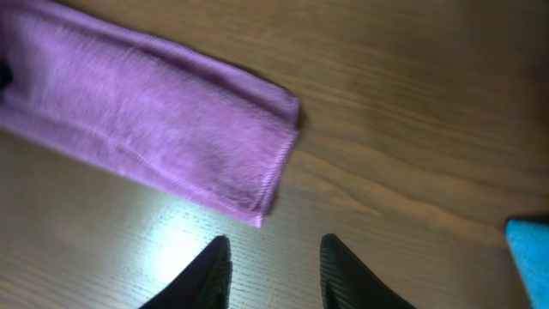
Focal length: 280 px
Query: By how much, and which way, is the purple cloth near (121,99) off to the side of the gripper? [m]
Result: 0.133 meters to the left.
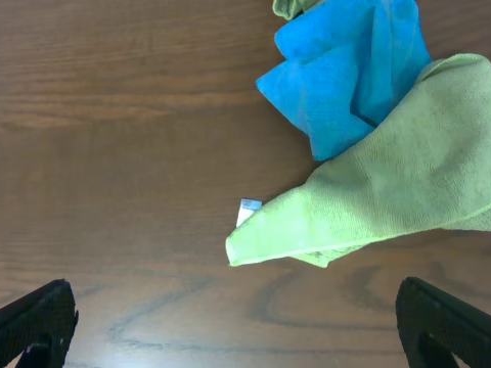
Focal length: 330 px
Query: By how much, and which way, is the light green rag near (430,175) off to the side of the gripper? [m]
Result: 0.173 meters to the right.
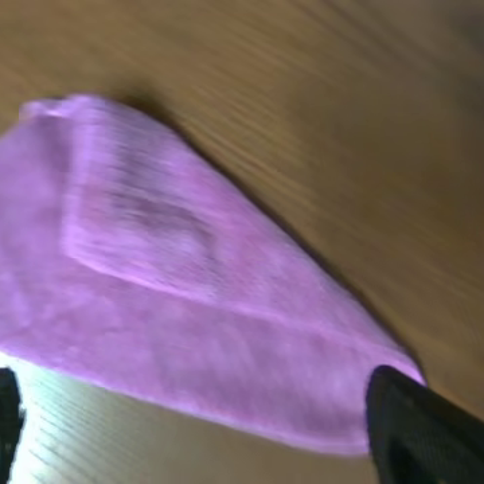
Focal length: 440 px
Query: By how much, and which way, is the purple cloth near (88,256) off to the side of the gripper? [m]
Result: 0.068 meters to the left.
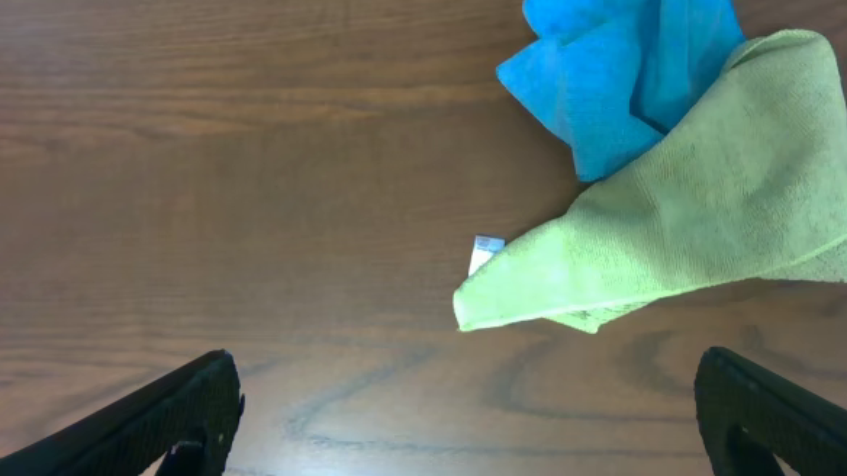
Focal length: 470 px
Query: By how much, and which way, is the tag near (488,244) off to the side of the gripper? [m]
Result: 0.019 meters to the right.
